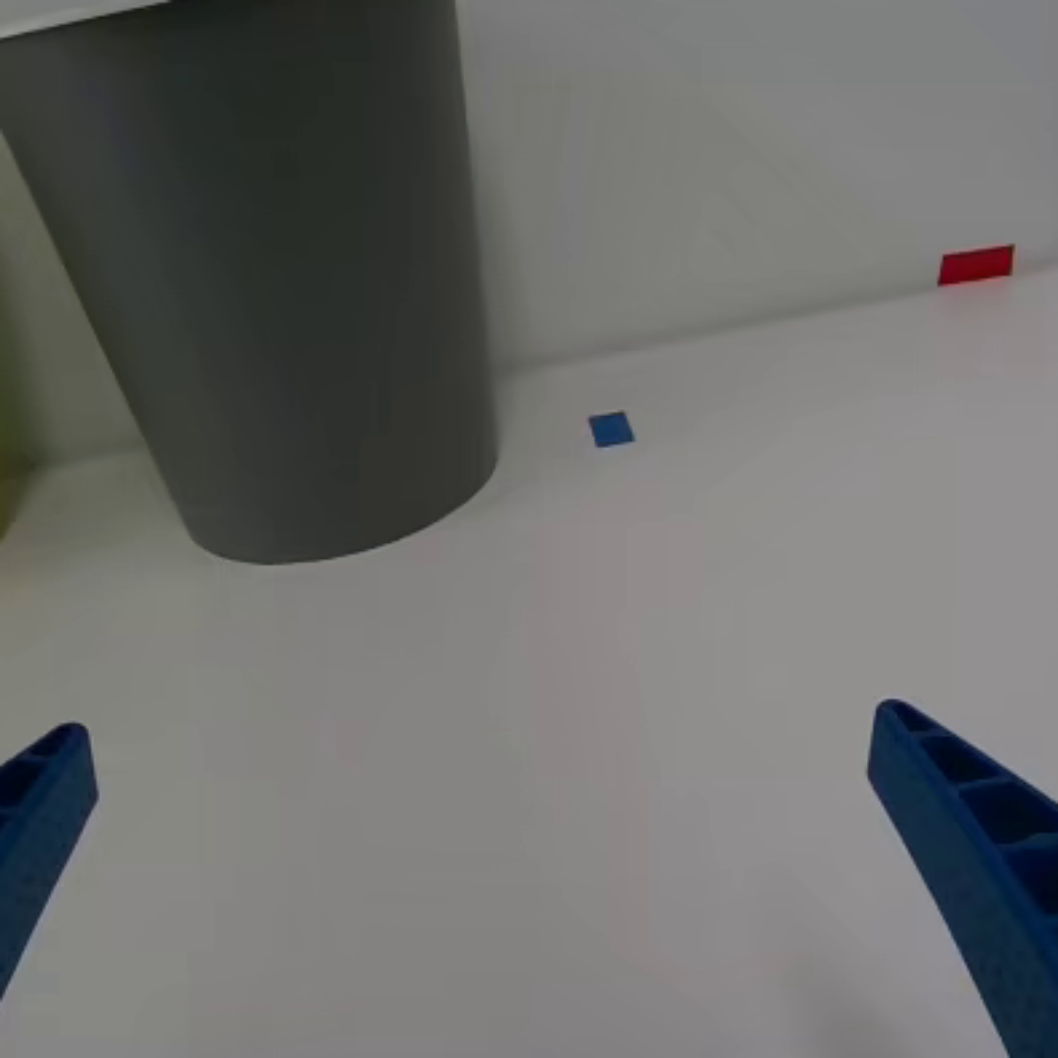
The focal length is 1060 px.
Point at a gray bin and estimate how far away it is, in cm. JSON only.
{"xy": [279, 242], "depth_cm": 38.7}
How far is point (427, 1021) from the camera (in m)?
0.242
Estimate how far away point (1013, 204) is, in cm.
60.5
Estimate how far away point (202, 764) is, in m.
0.341
